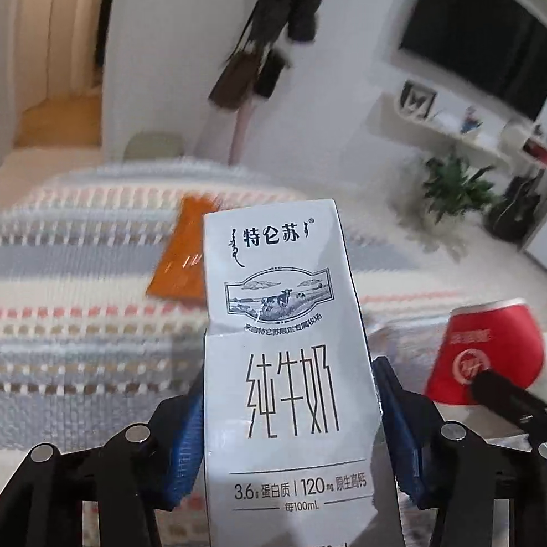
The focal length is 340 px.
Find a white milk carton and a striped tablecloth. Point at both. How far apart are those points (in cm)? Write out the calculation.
White milk carton: pixel (287, 354), depth ~ 10.9 cm
Striped tablecloth: pixel (20, 347), depth ~ 16.0 cm
Offset across the image ~ 17.4 cm
Depth offset = 16.0 - 10.9 = 5.1 cm
Distance = sqrt(offset across the image**2 + depth offset**2) = sqrt(17.4**2 + 5.1**2) = 18.1 cm
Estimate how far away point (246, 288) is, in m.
0.12
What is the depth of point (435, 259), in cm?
177.8
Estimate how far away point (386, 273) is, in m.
0.31
